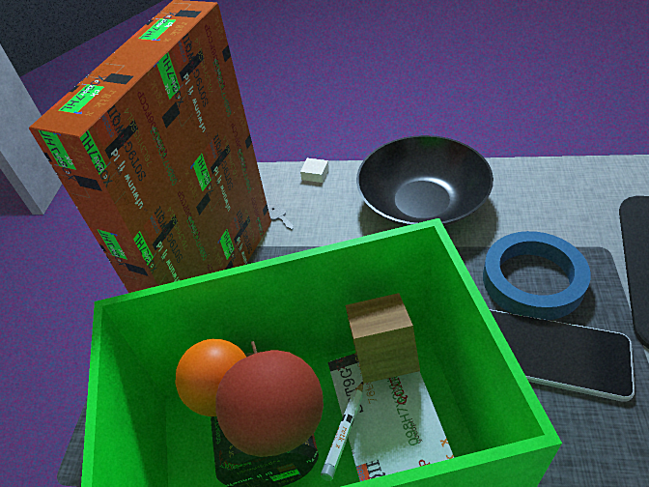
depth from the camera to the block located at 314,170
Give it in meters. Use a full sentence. The depth of the block located at 314,170 is 0.765 m.
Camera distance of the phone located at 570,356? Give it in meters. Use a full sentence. Seen from the camera, the phone located at 570,356 lies at a depth of 0.551 m.
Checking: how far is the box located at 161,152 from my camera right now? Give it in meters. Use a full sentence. Measured from the camera, the box located at 161,152 is 0.473 m away.
